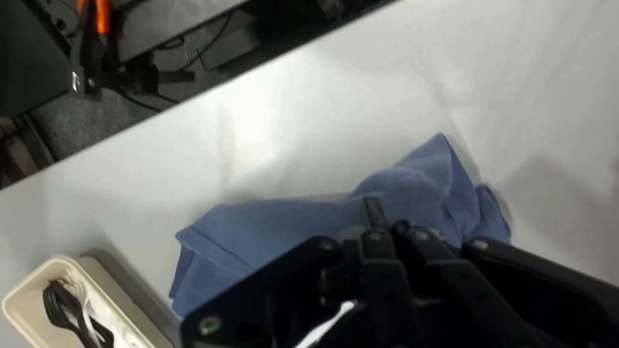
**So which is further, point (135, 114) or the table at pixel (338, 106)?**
point (135, 114)

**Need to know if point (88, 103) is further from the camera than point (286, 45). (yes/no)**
Yes

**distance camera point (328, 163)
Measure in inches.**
15.3

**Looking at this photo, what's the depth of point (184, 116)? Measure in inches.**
15.8

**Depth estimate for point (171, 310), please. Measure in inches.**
19.1

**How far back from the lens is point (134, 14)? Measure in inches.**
14.7

